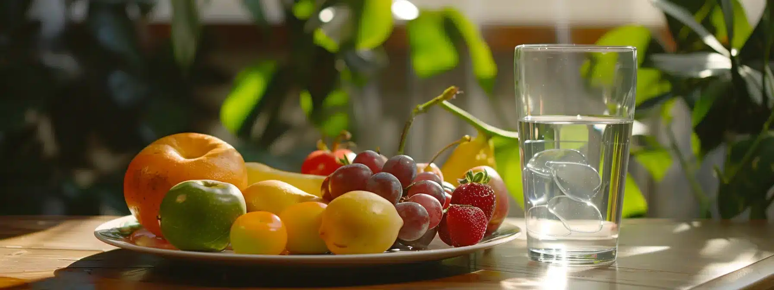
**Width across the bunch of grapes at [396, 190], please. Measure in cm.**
Around 7.2 cm across.

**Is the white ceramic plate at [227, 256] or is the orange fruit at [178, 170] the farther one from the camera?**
That's the orange fruit.

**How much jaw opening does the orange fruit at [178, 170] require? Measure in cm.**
About 8.2 cm across.

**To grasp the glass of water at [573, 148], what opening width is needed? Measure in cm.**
Approximately 6.8 cm.

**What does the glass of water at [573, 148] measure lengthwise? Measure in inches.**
5.5 in end to end.

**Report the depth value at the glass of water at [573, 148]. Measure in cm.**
Close to 70.6 cm.

